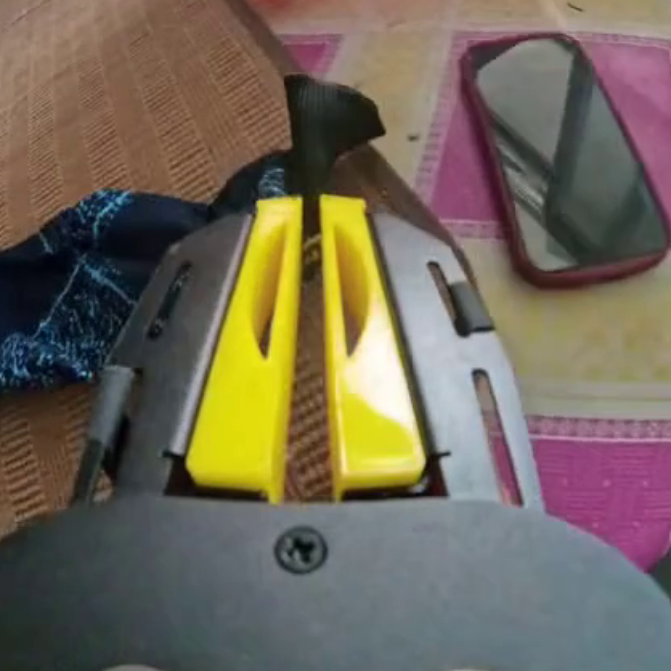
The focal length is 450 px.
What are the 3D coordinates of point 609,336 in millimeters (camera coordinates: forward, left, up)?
(295, -193, -10)

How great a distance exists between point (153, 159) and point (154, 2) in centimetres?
32.1

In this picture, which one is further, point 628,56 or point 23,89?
point 23,89

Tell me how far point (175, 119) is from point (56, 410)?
0.968ft

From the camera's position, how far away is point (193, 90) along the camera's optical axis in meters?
0.409

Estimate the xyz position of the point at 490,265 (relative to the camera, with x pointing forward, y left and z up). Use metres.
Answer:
(0.325, -0.115, 0.048)

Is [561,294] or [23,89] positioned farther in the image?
[23,89]

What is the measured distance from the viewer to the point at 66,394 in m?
0.335

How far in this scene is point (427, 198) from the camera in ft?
1.138

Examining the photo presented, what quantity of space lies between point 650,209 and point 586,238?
6.2 centimetres

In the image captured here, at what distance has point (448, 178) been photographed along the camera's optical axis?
348mm

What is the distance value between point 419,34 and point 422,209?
0.231 metres

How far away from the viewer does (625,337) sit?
0.957 ft

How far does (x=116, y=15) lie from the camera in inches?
19.81

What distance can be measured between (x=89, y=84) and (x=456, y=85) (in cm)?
44.6

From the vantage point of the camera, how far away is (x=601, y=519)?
0.876 feet

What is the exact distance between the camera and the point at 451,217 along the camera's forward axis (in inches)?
13.38

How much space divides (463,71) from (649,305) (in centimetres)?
25.9

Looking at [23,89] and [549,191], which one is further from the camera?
[23,89]

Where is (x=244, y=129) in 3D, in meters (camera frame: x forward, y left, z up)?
(0.378, 0.084, 0.184)

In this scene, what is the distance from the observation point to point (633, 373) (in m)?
0.285
